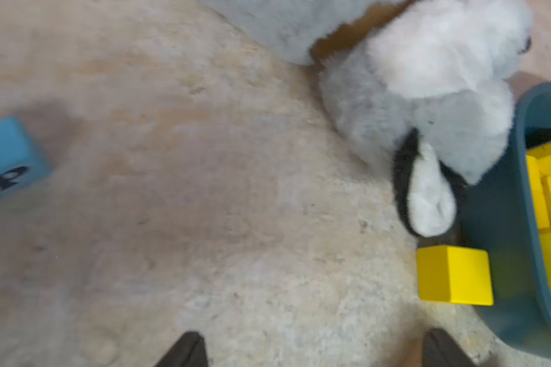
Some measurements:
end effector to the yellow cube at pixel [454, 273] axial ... 3.4 in
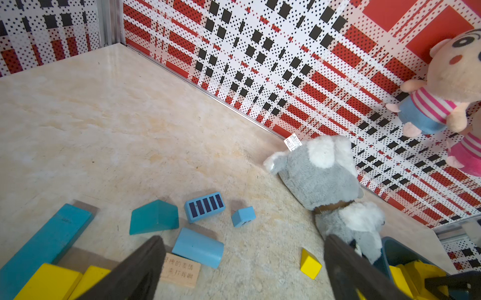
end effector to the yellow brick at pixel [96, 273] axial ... 1.4 in
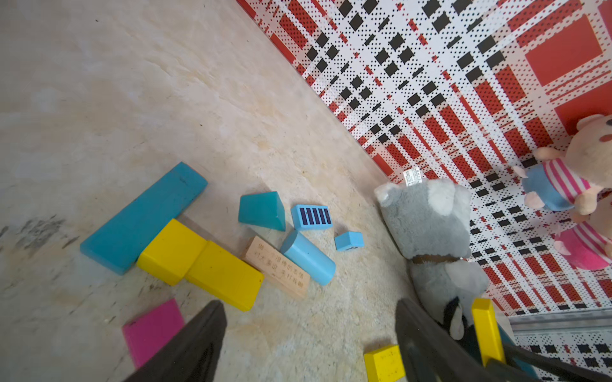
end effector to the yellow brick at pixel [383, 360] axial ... 3.0 in
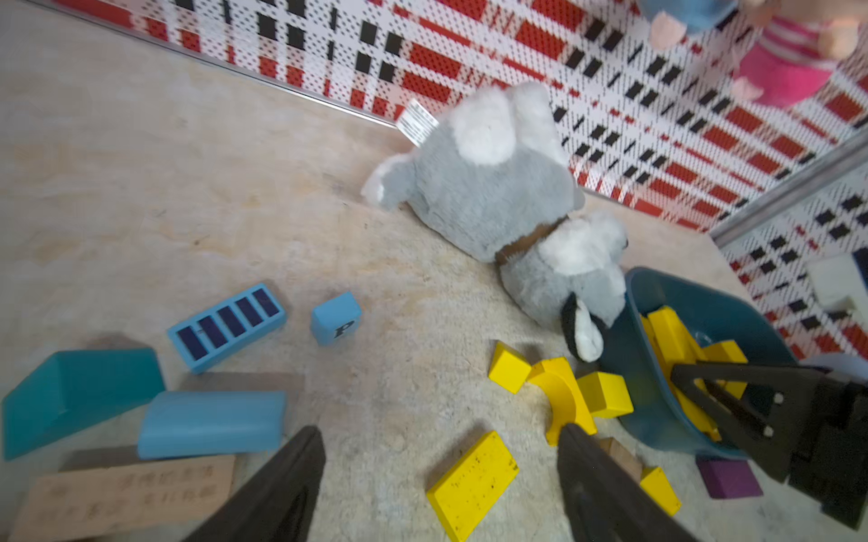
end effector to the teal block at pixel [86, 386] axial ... 1.7 in
